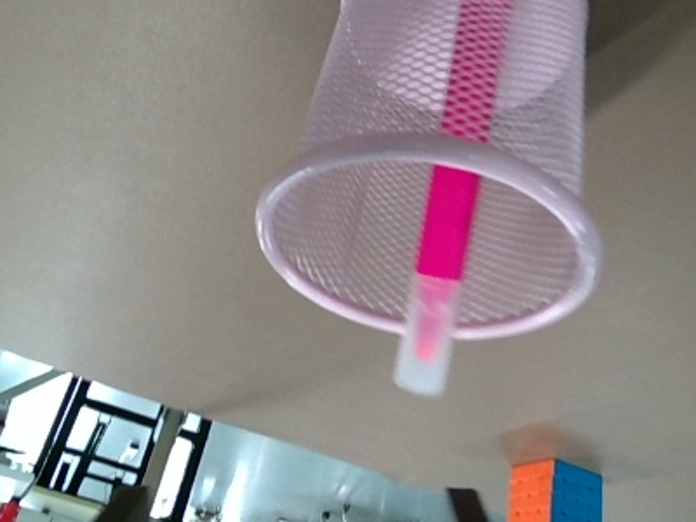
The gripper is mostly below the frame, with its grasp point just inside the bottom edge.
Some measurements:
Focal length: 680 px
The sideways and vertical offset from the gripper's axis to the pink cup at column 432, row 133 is 3 cm right and 9 cm up.
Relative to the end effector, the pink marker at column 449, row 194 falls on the right.
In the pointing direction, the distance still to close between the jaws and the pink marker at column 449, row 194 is 5 cm.
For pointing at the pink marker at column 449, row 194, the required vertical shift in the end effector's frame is up.
